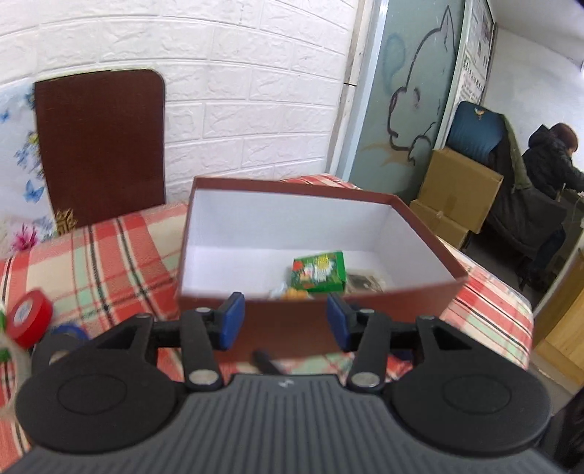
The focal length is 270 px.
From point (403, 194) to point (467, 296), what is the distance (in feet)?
3.287

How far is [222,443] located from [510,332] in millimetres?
445

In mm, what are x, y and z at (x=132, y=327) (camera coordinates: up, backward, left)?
(-31, -78, 53)

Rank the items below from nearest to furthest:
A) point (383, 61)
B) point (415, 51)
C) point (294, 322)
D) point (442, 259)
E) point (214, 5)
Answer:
point (294, 322)
point (442, 259)
point (214, 5)
point (383, 61)
point (415, 51)

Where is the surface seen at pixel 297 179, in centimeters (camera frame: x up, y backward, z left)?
(12.8, -60.3, -1.2)

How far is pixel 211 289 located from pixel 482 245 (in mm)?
1898

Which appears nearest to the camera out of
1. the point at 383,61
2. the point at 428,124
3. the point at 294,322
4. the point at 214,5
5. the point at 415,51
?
the point at 294,322

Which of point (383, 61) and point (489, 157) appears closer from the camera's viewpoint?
point (383, 61)

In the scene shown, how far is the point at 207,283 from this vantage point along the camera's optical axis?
0.991 feet

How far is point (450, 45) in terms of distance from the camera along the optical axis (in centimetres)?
91.9

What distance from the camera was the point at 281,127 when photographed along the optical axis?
573mm

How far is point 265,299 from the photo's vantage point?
174 millimetres

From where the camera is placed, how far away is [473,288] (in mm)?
378

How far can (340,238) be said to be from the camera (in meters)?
0.392

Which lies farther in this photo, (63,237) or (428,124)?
(428,124)

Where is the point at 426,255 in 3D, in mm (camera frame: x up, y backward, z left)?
(-23, -309, -166)

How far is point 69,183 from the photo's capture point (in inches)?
11.63

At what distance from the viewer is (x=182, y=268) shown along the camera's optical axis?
0.181 metres

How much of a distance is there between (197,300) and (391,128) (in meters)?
0.936

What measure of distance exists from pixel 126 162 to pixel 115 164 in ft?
0.060

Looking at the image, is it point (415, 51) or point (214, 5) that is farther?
point (415, 51)

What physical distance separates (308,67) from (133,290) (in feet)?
1.824

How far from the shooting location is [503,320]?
319 mm
